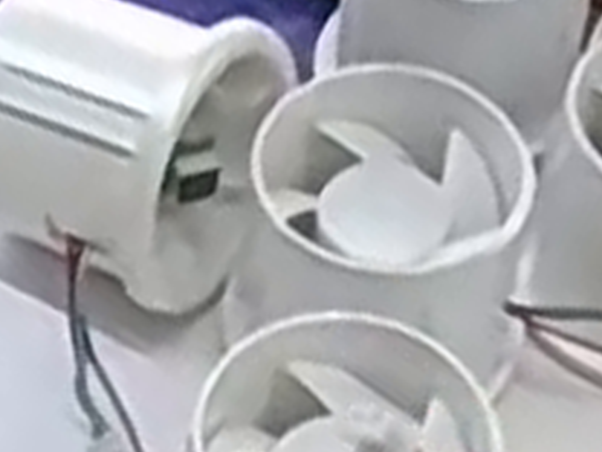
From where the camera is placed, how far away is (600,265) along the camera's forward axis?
384 mm

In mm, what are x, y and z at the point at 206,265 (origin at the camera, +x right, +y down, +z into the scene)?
(-19, 8, 400)

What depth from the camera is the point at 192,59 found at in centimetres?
37.0

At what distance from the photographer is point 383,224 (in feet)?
1.24

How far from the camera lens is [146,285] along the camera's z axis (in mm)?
384

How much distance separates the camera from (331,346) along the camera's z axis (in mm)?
348

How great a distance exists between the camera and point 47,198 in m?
0.38

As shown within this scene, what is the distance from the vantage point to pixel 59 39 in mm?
379

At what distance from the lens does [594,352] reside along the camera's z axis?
1.285ft

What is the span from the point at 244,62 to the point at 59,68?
0.118 ft

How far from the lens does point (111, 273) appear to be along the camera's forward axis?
0.38 m

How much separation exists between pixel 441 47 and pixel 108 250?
8.5 cm

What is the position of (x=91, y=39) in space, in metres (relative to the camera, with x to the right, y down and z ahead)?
(-0.040, -0.035, 0.377)

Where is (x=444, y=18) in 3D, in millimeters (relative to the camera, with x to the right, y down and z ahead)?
(29, -42, 414)
